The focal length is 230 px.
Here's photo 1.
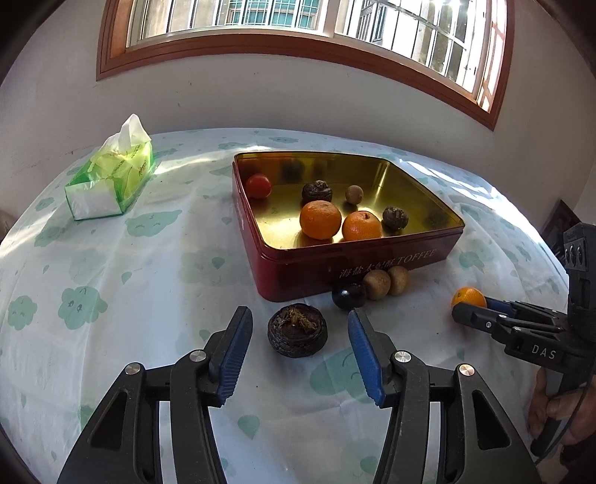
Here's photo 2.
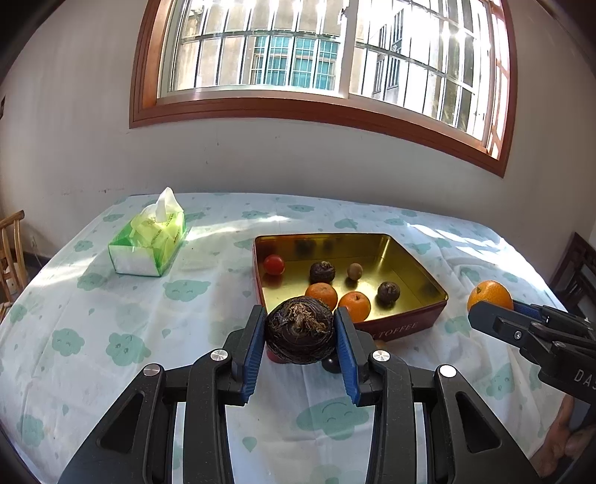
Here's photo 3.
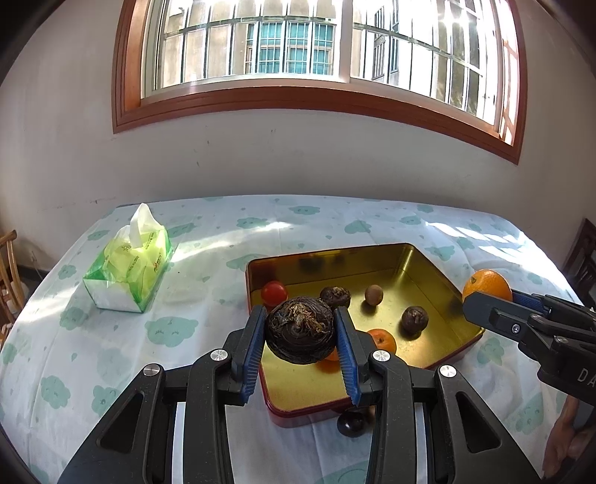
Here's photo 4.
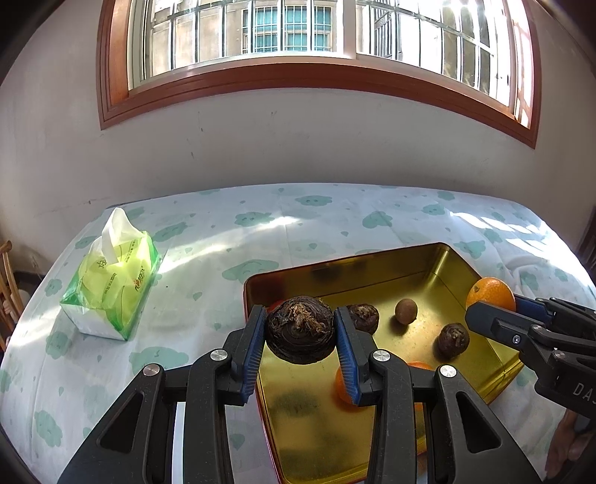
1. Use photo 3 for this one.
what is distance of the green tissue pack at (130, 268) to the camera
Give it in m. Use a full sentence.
By my estimate, the green tissue pack at (130, 268) is 0.229 meters from the camera.
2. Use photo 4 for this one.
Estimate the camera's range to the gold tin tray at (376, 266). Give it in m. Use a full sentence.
Relative to the camera, the gold tin tray at (376, 266) sits at a depth of 0.234 meters.
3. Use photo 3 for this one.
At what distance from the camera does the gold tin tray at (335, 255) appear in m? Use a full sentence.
The picture puts the gold tin tray at (335, 255) at a depth of 0.291 meters.
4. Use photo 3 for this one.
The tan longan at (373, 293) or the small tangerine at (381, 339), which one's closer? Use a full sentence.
When the small tangerine at (381, 339) and the tan longan at (373, 293) are compared by distance to the camera, the closer is the small tangerine.
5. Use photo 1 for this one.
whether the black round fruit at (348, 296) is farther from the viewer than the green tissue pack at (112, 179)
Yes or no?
no
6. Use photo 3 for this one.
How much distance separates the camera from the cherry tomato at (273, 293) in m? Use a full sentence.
The cherry tomato at (273, 293) sits 0.255 meters from the camera.
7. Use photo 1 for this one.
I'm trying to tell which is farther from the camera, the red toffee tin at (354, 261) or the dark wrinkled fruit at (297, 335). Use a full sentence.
Of the pair the red toffee tin at (354, 261) and the dark wrinkled fruit at (297, 335), the one farther out is the red toffee tin.
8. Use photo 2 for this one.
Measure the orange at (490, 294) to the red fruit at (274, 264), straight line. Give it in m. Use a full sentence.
Going straight from the orange at (490, 294) to the red fruit at (274, 264) covers 0.267 meters.
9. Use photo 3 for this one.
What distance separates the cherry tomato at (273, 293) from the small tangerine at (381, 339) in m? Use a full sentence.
distance from the cherry tomato at (273, 293) to the small tangerine at (381, 339) is roughly 0.127 meters
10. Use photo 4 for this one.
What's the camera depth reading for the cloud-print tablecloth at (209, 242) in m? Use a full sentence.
The distance from the camera to the cloud-print tablecloth at (209, 242) is 0.319 meters.
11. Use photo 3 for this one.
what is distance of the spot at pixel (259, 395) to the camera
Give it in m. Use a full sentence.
The spot at pixel (259, 395) appears at a camera distance of 0.176 meters.
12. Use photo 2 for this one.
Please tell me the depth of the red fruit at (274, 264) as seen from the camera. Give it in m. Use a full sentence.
Measured from the camera, the red fruit at (274, 264) is 0.323 meters away.
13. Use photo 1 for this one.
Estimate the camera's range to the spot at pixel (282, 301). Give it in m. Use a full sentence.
The range from the camera to the spot at pixel (282, 301) is 0.169 meters.
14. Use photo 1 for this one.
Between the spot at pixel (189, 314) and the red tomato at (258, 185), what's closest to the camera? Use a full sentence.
Depth-wise, of the spot at pixel (189, 314) and the red tomato at (258, 185), the nearer is the spot at pixel (189, 314).
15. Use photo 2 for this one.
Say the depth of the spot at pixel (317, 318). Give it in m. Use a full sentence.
The distance between the lens and the spot at pixel (317, 318) is 0.107 meters.
